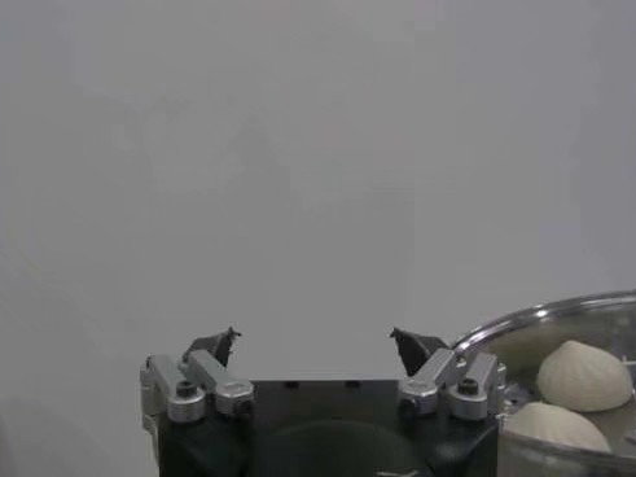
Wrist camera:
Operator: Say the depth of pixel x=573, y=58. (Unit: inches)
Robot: 25.7 inches.
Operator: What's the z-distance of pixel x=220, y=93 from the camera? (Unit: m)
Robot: 0.610 meters.
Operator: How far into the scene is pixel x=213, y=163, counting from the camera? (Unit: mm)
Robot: 613 millimeters.
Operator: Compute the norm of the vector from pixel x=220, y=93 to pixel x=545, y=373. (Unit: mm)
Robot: 533 millimeters.
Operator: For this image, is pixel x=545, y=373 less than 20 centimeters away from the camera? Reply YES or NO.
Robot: NO.
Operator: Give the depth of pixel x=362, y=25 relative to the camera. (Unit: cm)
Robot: 62.6 centimeters.
